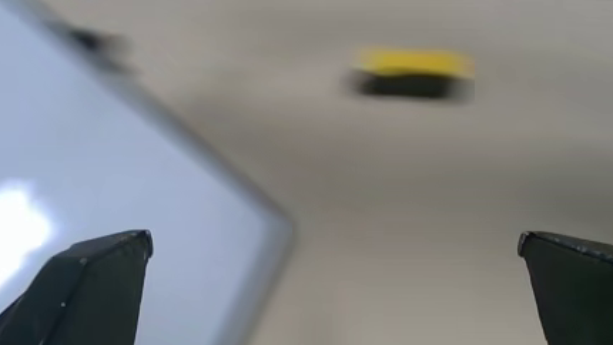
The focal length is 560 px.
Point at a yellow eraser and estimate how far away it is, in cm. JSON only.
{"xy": [379, 60], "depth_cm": 38.0}
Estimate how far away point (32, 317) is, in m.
0.066
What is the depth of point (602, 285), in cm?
7.9
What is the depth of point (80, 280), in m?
0.072
